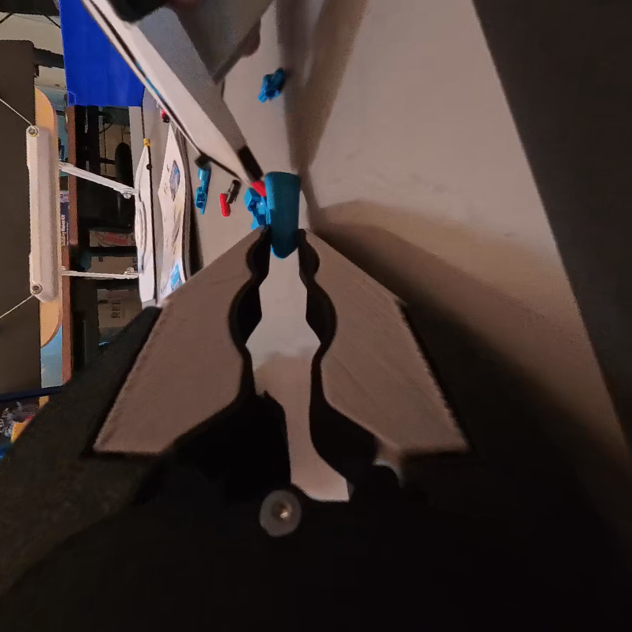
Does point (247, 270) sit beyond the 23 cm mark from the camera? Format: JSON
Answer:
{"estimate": false}
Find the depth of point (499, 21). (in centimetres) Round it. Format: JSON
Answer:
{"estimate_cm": 7}
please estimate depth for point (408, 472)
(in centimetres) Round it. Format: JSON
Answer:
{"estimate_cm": 7}
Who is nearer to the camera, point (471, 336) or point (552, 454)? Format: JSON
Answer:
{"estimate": "point (552, 454)"}
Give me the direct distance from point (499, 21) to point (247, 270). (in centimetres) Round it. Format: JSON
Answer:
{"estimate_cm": 8}
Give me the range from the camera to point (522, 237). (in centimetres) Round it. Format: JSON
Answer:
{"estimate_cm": 8}
